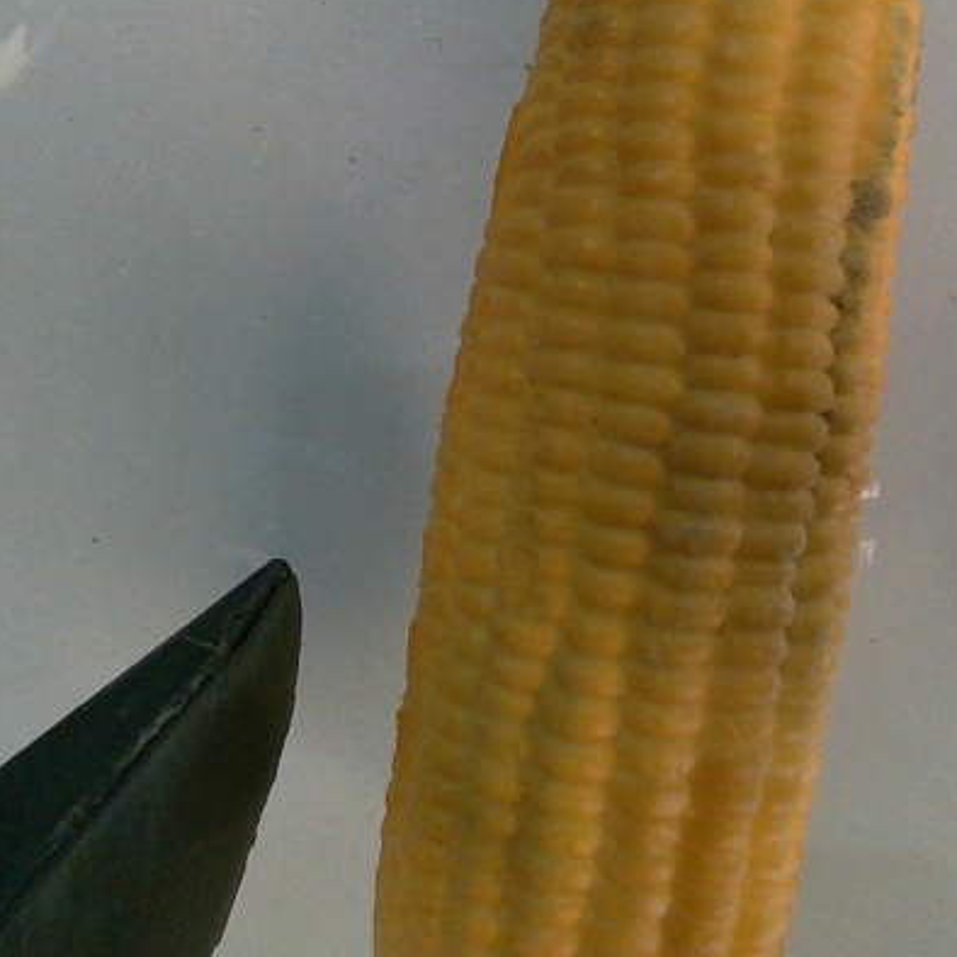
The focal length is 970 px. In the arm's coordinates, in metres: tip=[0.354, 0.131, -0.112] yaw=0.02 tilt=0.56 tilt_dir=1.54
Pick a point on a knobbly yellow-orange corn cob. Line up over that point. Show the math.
Knobbly yellow-orange corn cob: pixel (666, 278)
Going straight down, the gripper lands at: (693, 602)
Error right in the image ≈ -0.004 m
Error up in the image ≈ 0.032 m
Image right, in the arm's axes = (cos(yaw), sin(yaw)) = (cos(0.02), sin(0.02)) = (1.000, 0.020)
Image up, in the arm's axes = (-sin(yaw), cos(yaw)) = (-0.020, 1.000)
Move = error right × image right + error up × image up = -0.004 × (1.000, 0.020) + 0.032 × (-0.020, 1.000) = (-0.005, 0.032) m
Goal = tip + move = (0.354, 0.131) + (-0.005, 0.032) = (0.349, 0.163) m
Distance to move = √((-0.005)² + 0.032²) = 0.032 m
Already lined up (within 0.02 m)? 0.032 ≥ 0.02, so no
